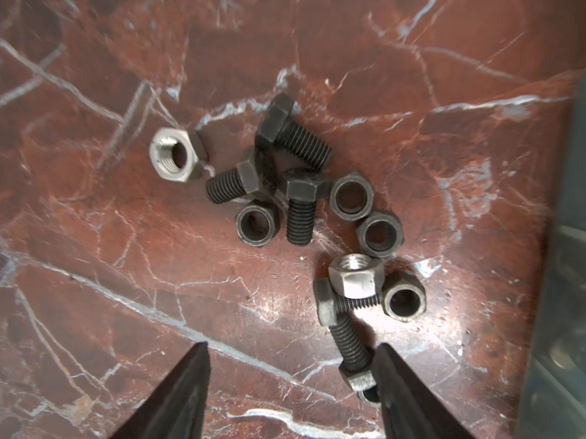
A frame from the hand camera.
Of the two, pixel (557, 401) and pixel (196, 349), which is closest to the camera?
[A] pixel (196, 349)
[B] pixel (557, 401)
[A]
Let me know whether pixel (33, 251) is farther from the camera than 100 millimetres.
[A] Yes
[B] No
[A]
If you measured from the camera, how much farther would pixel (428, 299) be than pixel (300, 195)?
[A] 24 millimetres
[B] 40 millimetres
[A]
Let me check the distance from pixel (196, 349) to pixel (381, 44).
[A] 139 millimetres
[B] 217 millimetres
[A]
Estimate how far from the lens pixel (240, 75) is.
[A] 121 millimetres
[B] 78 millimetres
[A]
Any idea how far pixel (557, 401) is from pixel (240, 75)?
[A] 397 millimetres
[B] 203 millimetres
[B]
